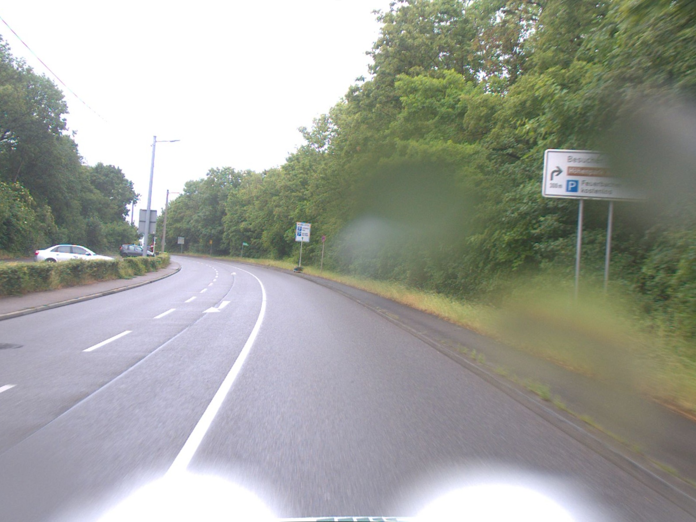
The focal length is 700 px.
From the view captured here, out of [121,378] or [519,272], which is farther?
[519,272]

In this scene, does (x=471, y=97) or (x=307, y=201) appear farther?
(x=307, y=201)

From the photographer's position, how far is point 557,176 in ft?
51.2

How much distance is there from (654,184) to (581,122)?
9.08 ft

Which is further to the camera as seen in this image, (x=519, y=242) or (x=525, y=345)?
(x=519, y=242)

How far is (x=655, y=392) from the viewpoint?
25.3ft

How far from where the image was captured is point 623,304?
14.4 metres

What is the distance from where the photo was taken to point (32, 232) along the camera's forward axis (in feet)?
207

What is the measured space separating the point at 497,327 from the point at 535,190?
213 inches

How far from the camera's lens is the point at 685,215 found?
41.3 ft

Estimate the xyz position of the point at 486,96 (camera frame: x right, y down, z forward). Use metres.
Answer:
(4.28, -4.85, 21.82)

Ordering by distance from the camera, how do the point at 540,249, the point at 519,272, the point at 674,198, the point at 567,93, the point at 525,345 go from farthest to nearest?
the point at 519,272, the point at 567,93, the point at 540,249, the point at 674,198, the point at 525,345

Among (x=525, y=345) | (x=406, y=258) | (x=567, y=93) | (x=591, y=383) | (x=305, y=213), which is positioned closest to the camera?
(x=591, y=383)

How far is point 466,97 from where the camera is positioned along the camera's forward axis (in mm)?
22040

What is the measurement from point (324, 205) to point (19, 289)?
44978 mm

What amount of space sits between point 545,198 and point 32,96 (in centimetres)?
6073

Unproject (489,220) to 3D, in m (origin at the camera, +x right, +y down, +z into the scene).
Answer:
(4.31, -1.17, 21.47)

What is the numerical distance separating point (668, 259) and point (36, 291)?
18227 mm

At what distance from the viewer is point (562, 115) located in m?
17.7

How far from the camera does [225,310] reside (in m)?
19.7

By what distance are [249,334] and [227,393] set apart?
6012 mm

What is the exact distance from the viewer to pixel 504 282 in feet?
67.2

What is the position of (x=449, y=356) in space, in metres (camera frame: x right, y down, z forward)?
(1.61, 1.44, 11.14)
